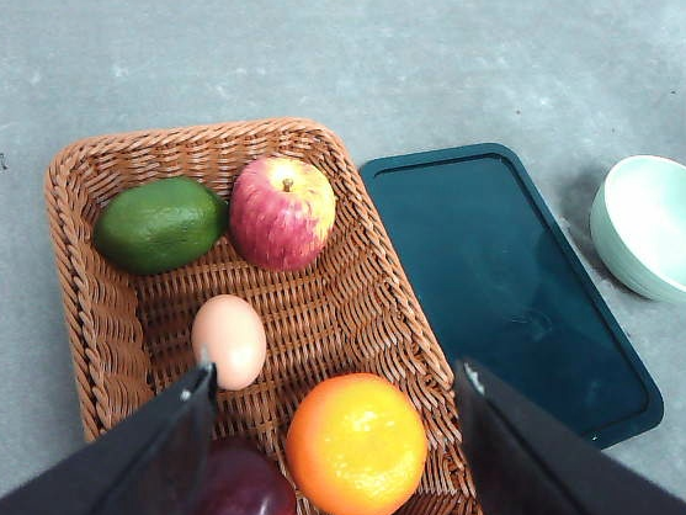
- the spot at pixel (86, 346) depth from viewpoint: 12 inches
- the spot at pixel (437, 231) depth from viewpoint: 18 inches
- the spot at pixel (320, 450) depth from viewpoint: 12 inches
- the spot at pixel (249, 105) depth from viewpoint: 19 inches
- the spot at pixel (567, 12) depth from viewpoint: 27 inches
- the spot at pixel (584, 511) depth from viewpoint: 3 inches
